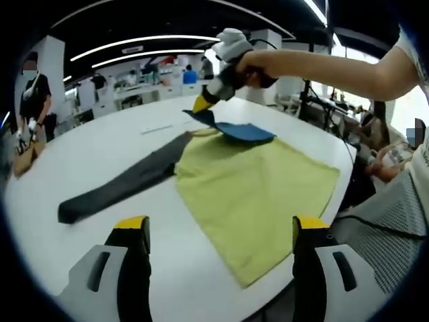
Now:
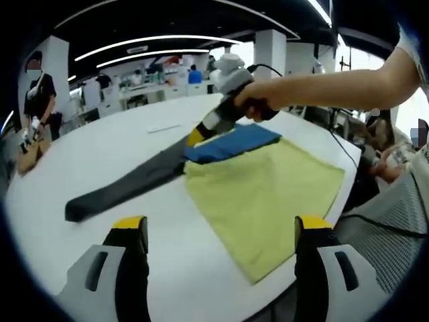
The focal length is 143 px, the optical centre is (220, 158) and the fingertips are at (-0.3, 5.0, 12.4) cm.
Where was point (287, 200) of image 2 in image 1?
[281, 201]
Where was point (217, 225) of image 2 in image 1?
[208, 227]
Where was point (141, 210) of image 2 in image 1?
[135, 211]
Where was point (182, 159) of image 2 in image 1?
[173, 159]
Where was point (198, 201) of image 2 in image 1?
[189, 203]
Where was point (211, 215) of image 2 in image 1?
[202, 217]
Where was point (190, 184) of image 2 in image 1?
[180, 185]
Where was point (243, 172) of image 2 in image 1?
[235, 172]
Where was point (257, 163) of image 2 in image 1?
[250, 163]
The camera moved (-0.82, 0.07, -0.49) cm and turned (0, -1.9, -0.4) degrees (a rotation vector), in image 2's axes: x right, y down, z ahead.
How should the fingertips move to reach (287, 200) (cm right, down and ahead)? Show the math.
Same point in image 1: (281, 201)
Lens distortion: too large to triangulate
Depth ≈ 24.0 cm
Right of the camera ≈ 12.8 cm
Down from the camera ≈ 7.9 cm
From the fingertips = (right, down, depth) - fingertips = (12.8, 7.9, 24.0) - (-0.3, 5.0, 12.4) = (13.1, 2.9, 11.6) cm
Between the fingers? no
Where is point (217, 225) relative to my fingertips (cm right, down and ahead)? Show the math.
Same point in image 1: (208, 227)
Lens distortion: small
Without the rotation = (208, 227) rotated by (0, 1.9, 0.4) degrees = (212, 227)
Parallax in x = 212 - 217 = -5 px, too small to triangulate
Depth ≈ 20.4 cm
Right of the camera ≈ -0.4 cm
Down from the camera ≈ 10.3 cm
From the fingertips = (right, down, depth) - fingertips = (-0.4, 10.3, 20.4) - (-0.3, 5.0, 12.4) = (-0.1, 5.3, 8.0) cm
Between the fingers? no
